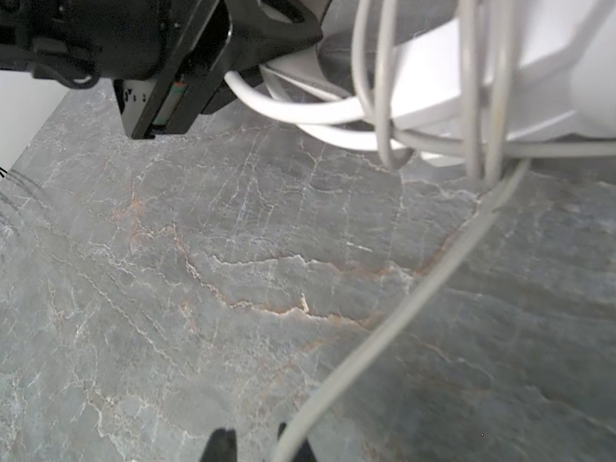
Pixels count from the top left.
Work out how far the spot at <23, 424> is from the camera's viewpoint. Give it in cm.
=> It's 20.1 cm away.
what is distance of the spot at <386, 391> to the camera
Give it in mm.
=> About 130 mm.
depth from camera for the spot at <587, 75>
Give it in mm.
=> That's 80 mm.
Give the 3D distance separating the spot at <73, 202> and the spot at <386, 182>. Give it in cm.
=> 25.2 cm
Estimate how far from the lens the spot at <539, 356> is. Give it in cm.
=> Its depth is about 11.7 cm.
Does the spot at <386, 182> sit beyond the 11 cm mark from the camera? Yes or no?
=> Yes.
